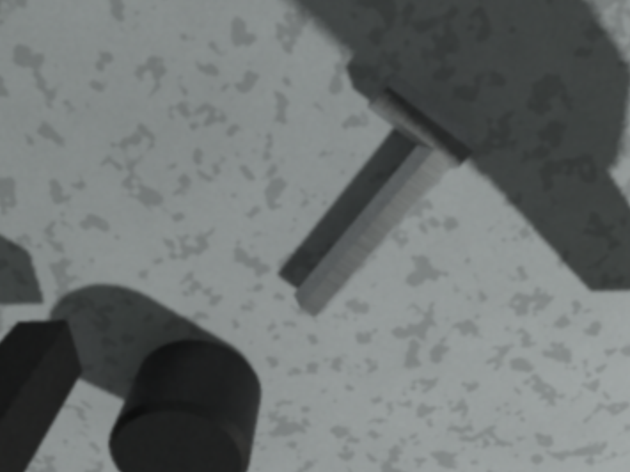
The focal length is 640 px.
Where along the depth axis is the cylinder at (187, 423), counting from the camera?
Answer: About 11.9 cm
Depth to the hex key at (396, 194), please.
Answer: About 11.2 cm
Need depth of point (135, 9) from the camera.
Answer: About 10.6 cm
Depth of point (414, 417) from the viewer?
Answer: About 14.4 cm
